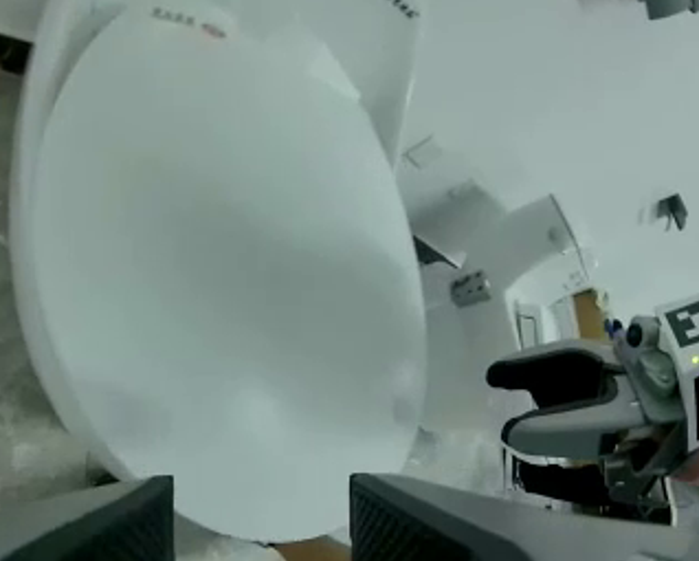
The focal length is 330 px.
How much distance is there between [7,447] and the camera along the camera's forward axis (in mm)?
281

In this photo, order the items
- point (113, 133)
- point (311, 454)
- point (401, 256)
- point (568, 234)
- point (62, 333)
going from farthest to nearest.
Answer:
point (568, 234), point (401, 256), point (311, 454), point (113, 133), point (62, 333)

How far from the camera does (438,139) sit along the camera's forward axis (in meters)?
0.92

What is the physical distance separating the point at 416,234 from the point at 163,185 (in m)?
1.23

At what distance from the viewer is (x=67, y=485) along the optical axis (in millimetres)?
328

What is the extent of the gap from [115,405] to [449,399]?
3.483 feet

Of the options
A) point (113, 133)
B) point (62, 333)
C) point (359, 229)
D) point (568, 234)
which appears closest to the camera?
point (62, 333)

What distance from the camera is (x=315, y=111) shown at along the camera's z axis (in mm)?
332

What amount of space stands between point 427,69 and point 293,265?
70.4cm

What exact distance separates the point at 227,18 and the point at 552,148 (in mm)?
1021

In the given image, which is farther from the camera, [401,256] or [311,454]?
[401,256]

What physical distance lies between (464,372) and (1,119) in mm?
1349

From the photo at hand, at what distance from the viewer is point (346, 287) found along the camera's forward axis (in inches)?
11.68

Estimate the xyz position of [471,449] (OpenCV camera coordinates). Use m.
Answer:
(0.544, 0.695, 1.312)

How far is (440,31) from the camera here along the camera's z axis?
2.104 ft

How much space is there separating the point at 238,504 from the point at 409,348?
0.781 feet

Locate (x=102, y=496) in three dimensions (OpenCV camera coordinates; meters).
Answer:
(-0.061, 0.055, 0.058)

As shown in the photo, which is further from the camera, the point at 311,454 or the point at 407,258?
the point at 407,258

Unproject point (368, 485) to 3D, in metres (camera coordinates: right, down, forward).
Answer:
(0.007, 0.056, 0.083)

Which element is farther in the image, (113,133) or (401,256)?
(401,256)

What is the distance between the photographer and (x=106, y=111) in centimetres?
16.2

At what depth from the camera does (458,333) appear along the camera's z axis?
1.03 metres

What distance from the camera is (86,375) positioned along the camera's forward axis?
11.9 centimetres
